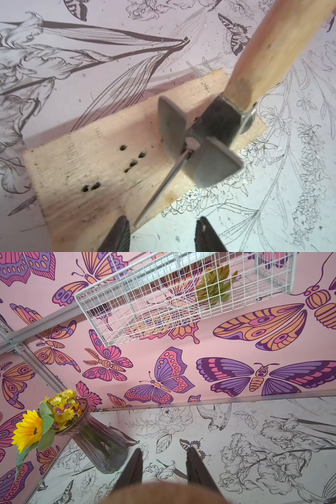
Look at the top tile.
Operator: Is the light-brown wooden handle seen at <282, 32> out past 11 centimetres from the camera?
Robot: Nope
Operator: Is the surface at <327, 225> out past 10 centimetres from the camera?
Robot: Yep
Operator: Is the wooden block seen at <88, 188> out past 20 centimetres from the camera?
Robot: Nope
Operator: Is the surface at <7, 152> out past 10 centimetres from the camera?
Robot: Yep
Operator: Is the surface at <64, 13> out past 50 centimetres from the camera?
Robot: Nope
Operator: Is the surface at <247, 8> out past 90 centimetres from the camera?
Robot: Nope
